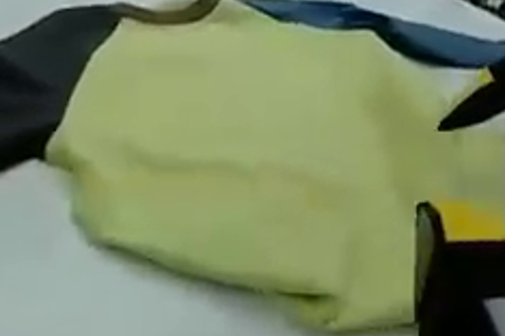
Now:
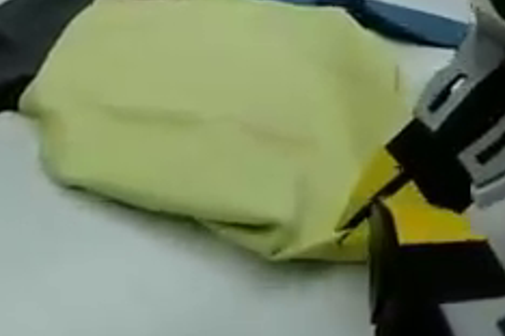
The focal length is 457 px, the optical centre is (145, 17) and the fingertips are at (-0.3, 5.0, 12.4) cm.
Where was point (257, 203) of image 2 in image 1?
[306, 267]
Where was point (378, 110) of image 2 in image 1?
[420, 149]
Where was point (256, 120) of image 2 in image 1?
[297, 166]
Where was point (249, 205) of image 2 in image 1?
[296, 270]
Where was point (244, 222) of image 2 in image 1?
[294, 291]
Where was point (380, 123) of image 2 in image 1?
[424, 169]
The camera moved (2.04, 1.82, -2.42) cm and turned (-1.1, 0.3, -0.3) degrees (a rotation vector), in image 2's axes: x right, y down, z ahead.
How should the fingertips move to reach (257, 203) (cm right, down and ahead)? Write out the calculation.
Same point in image 1: (306, 267)
Lens distortion: too large to triangulate
Depth ≈ 22.1 cm
Right of the camera ≈ 5.9 cm
Down from the camera ≈ 9.8 cm
Offset = (right, down, depth) - fingertips = (5.9, 9.8, 22.1) - (-0.3, 5.0, 12.4) = (6.2, 4.8, 9.7) cm
Is that point where the fingertips would close? no
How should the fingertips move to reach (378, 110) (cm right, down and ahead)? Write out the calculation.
Same point in image 1: (420, 149)
Lens distortion: too large to triangulate
Depth ≈ 30.4 cm
Right of the camera ≈ 17.4 cm
Down from the camera ≈ 7.0 cm
Offset = (right, down, depth) - fingertips = (17.4, 7.0, 30.4) - (-0.3, 5.0, 12.4) = (17.7, 2.0, 18.0) cm
Is that point where the fingertips would close? no
